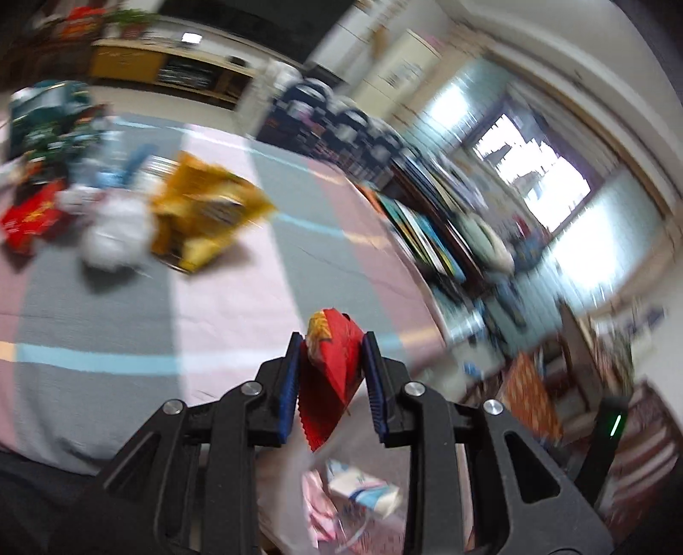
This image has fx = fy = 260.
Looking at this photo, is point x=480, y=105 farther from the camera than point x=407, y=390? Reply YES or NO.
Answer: YES
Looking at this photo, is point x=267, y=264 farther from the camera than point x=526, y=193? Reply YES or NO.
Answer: NO
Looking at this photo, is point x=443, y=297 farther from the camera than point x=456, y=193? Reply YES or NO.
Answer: NO
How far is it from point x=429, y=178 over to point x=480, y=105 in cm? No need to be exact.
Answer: 273 centimetres
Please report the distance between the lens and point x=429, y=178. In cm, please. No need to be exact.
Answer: 81 centimetres
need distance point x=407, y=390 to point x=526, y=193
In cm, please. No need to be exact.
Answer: 392 centimetres
